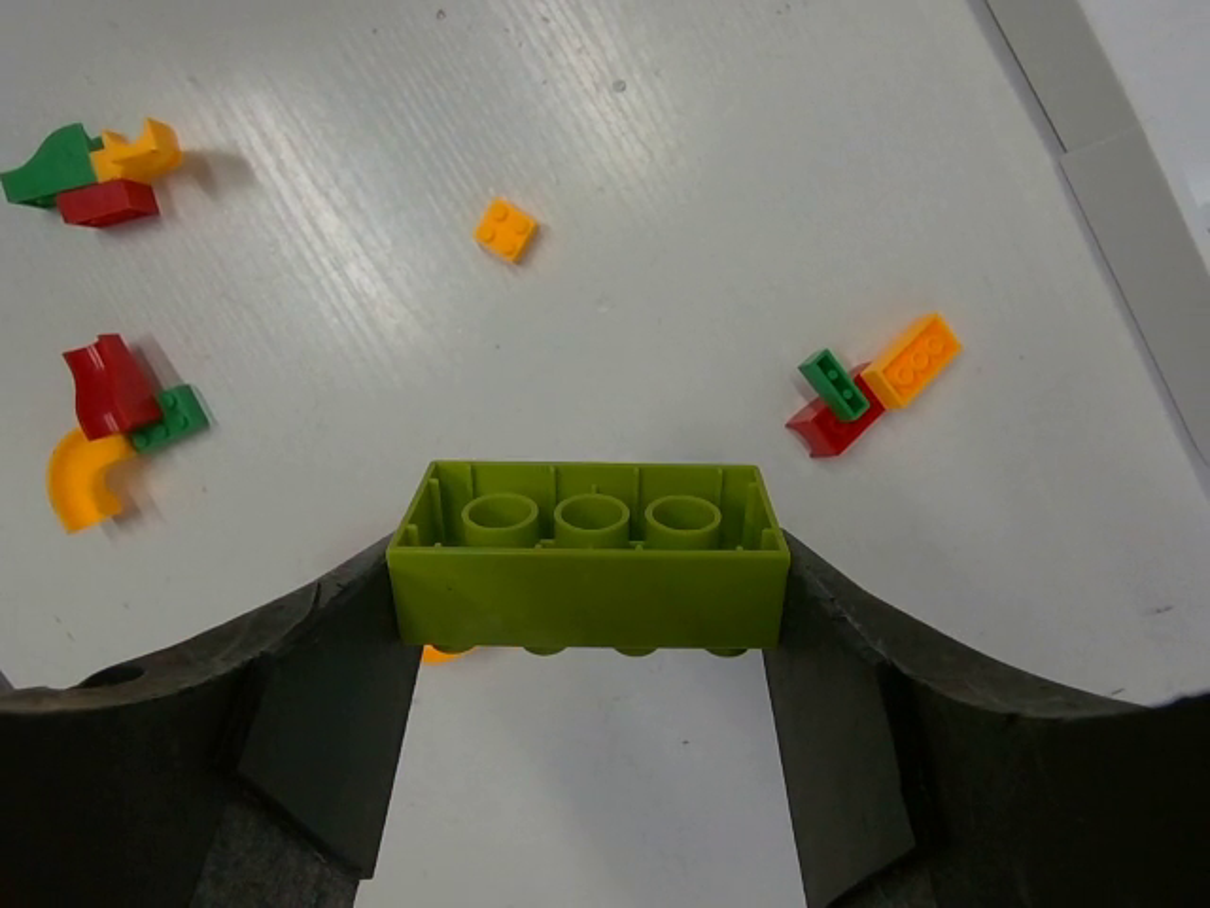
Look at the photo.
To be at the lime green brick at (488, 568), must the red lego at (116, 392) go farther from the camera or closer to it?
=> closer
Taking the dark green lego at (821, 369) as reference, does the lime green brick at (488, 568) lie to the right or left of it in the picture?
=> left
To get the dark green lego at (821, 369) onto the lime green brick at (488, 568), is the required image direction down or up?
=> down
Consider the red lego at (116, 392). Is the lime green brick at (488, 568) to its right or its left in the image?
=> right
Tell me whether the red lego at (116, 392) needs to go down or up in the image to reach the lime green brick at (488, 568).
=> down
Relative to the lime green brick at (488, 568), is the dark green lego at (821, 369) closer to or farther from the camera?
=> farther
